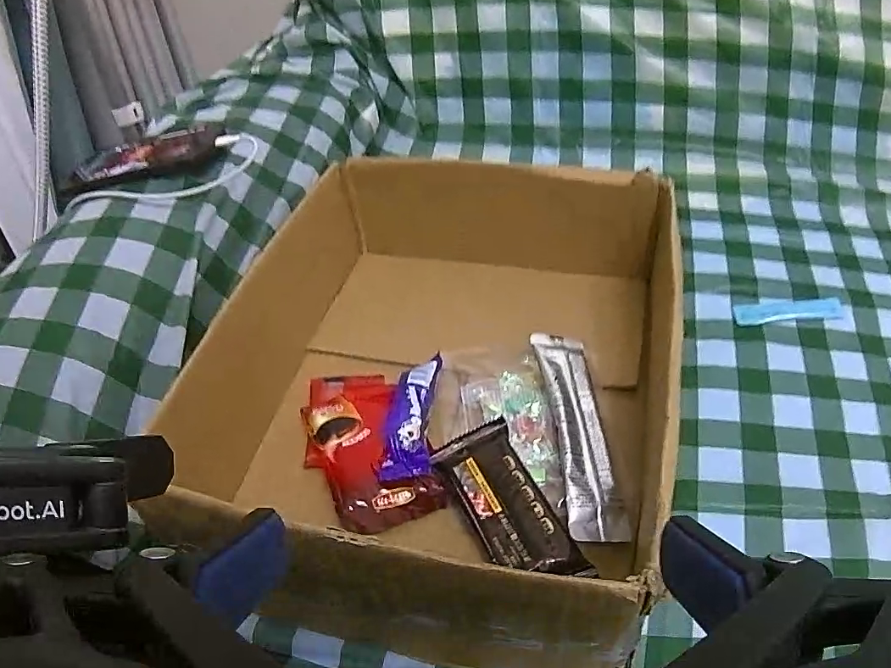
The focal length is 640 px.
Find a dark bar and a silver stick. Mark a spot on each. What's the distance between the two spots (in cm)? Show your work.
Dark bar: at (515, 498), depth ~ 37.7 cm
Silver stick: at (577, 433), depth ~ 40.5 cm
Gap across the image ~ 5.6 cm
Depth gap = 40.5 - 37.7 = 2.8 cm
Distance = sqrt(gap across the image**2 + depth gap**2) = sqrt(5.6**2 + 2.8**2) = 6.3 cm
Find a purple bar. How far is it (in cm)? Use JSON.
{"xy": [413, 425], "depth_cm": 40.8}
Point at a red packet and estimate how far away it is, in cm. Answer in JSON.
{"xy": [353, 447], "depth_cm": 42.3}
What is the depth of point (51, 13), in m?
0.64
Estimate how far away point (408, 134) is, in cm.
77.0
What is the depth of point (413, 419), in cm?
41.1
